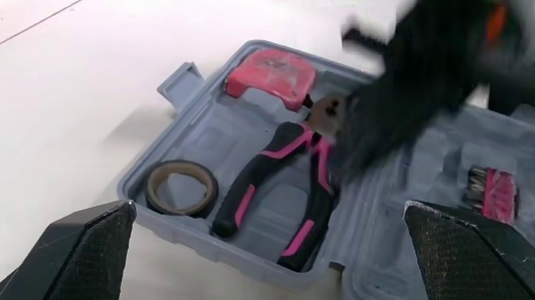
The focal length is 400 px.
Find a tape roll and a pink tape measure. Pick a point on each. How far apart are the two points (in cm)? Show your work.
Tape roll: at (183, 187), depth ≈ 23.6 cm
Pink tape measure: at (273, 74), depth ≈ 30.4 cm
Difference in the image plane ≈ 10.4 cm
Depth difference = 30.4 - 23.6 = 6.8 cm
Total distance = √(difference in the image plane² + depth difference²) = √(10.4² + 6.8²) = 12.4 cm
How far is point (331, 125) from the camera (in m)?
0.273
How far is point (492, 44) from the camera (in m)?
0.168
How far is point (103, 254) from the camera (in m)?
0.080
